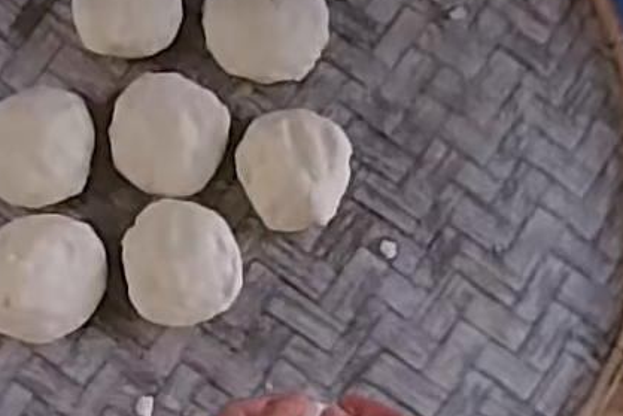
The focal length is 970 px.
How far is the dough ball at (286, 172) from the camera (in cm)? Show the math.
Opposite edges: (293, 108), (293, 233)
Physical size ≈ 9.6 cm
Size in the image = 233 − 108 = 125 px
Distance from the camera = focal length × physical size / size in the image = 970 × 9.6 / 125 = 74.5 cm
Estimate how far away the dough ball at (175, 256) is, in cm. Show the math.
Opposite edges: (182, 200), (182, 329)
Physical size ≈ 9.7 cm
Size in the image = 329 − 200 = 129 px
Distance from the camera = focal length × physical size / size in the image = 970 × 9.7 / 129 = 72.9 cm
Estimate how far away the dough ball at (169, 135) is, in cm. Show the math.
Opposite edges: (171, 72), (171, 198)
Physical size ≈ 9.8 cm
Size in the image = 198 − 72 = 126 px
Distance from the camera = focal length × physical size / size in the image = 970 × 9.8 / 126 = 75.4 cm
